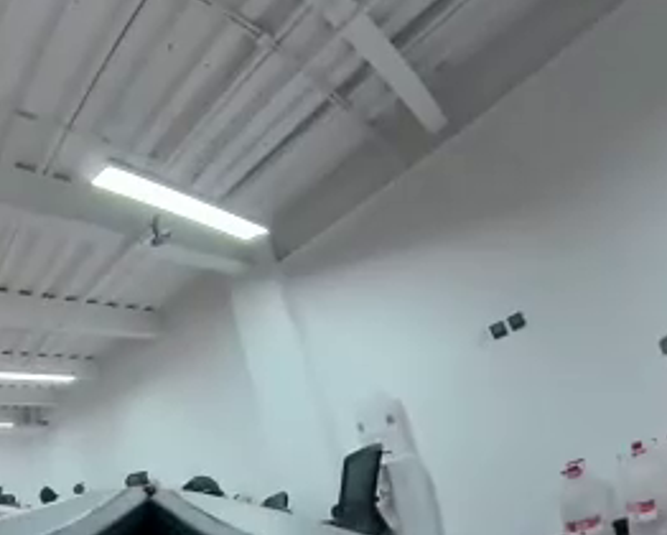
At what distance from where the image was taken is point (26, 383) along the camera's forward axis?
337.1cm

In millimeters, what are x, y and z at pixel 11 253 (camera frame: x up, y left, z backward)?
(167, 2333, -2181)

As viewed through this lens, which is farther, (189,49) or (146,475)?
(146,475)

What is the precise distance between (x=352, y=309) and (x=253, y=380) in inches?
36.75

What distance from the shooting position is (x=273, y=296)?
3.02 m

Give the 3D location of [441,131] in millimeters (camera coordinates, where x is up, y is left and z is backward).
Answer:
(895, -754, -2738)

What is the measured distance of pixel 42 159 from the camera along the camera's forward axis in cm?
177.2

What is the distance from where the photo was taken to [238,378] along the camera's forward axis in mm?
3222

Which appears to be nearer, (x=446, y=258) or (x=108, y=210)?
(x=108, y=210)

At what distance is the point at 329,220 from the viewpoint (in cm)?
306.2

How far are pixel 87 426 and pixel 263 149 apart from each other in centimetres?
416.2

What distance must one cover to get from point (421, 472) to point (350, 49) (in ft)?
8.14

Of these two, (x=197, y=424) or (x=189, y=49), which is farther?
(x=197, y=424)

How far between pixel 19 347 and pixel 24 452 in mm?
1399

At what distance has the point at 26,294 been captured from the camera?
262.8 cm

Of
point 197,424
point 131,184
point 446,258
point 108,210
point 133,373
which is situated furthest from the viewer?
point 133,373

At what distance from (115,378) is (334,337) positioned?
293.5 centimetres

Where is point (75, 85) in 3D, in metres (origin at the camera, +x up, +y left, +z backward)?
(0.986, 1.202, -1.568)

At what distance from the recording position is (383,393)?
256.4 cm

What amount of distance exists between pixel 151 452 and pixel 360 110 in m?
3.75

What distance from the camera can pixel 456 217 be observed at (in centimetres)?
266.8

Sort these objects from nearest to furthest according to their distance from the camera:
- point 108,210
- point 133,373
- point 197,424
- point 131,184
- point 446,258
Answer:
point 131,184 < point 108,210 < point 446,258 < point 197,424 < point 133,373

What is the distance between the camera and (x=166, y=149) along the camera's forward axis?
2.21 m
